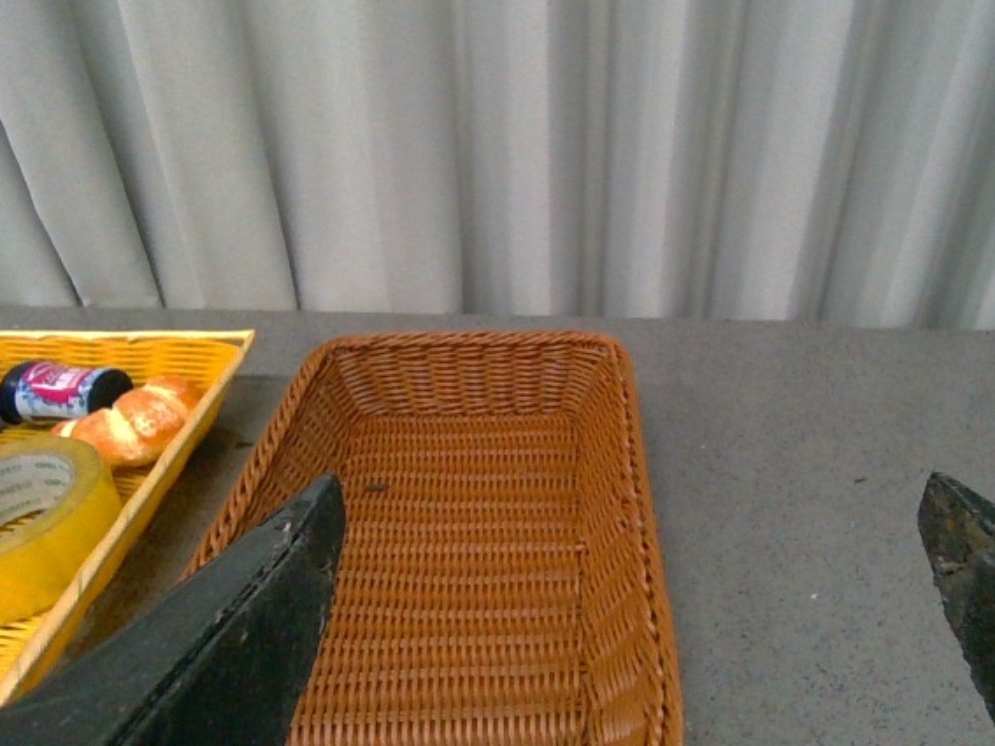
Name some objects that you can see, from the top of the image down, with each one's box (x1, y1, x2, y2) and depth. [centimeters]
1. brown wicker basket: [190, 332, 683, 746], 42.5 cm
2. bread roll: [53, 376, 204, 469], 48.4 cm

